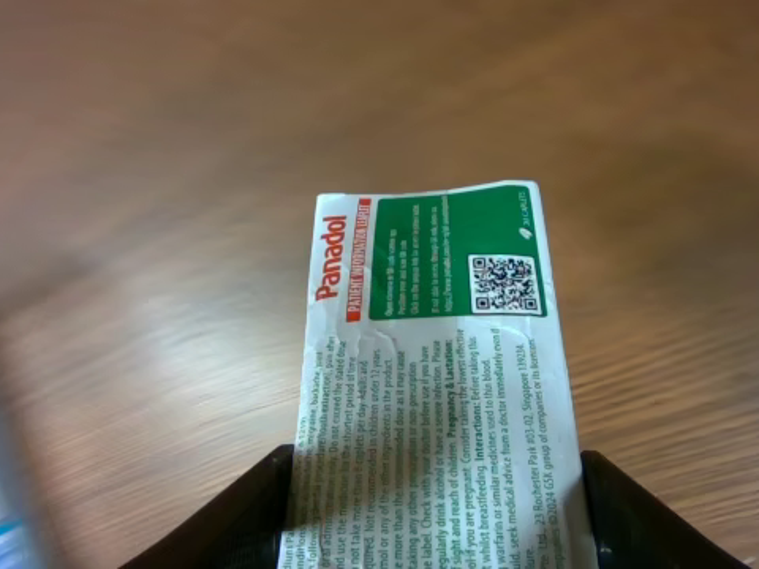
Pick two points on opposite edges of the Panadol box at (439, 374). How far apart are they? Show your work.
True size ≈ 4.8 cm
Edge pixels: (302, 374), (568, 374)
Size in the image = 568 - 302 = 266 px
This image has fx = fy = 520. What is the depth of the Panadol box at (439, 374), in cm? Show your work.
Distance = focal length × true size / size in the image = 520 × 4.8 / 266 = 9.4 cm
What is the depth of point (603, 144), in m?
0.182
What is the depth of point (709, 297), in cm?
17.7
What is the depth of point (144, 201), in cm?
22.8
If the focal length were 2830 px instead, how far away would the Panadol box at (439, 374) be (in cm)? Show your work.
Distance = focal length × true size / size in the image = 2830 × 4.8 / 266 = 51.1 cm
